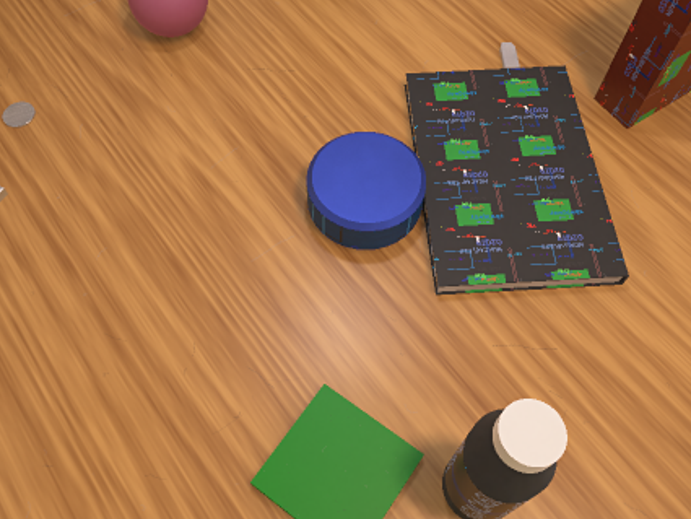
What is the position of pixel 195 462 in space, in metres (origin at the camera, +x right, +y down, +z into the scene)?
(-0.092, 0.125, 0.433)

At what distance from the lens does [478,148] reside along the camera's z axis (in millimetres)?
530

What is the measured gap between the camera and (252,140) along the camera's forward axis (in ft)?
1.797

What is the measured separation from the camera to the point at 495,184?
51.5 cm

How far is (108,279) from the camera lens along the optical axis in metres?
0.490

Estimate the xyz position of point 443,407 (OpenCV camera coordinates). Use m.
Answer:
(0.062, 0.094, 0.453)

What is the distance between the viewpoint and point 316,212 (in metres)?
0.489

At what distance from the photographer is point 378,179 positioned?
1.609 feet

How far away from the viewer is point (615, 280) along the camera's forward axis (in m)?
0.493

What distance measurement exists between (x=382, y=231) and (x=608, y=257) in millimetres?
157

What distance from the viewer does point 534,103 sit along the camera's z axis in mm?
552

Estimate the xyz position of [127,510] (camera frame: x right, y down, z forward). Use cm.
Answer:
(-13.0, 14.9, 42.0)

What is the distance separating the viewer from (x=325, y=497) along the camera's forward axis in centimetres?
41.8
